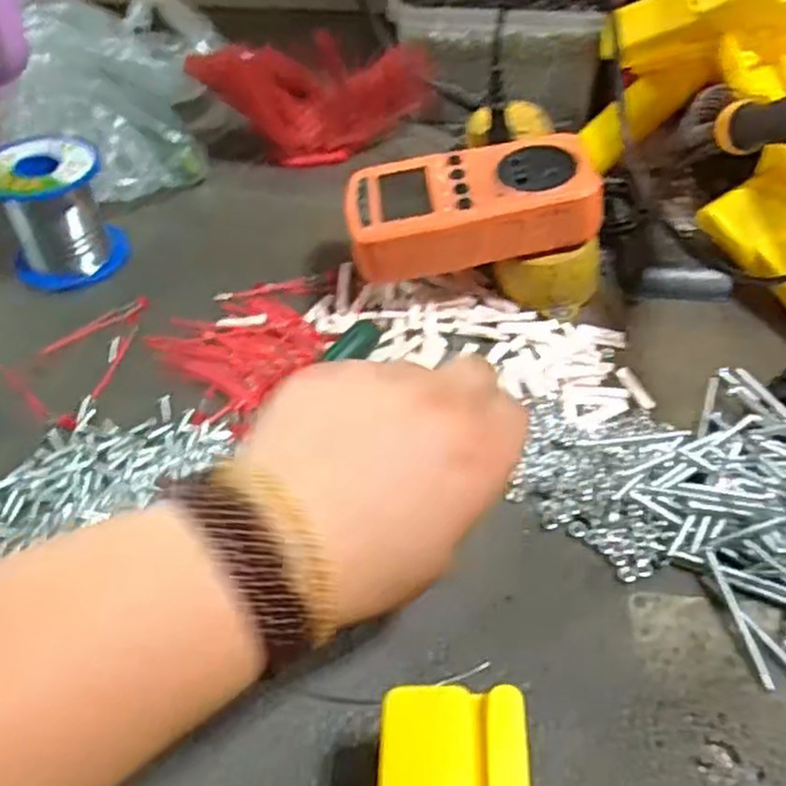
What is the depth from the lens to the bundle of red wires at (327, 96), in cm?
52.6
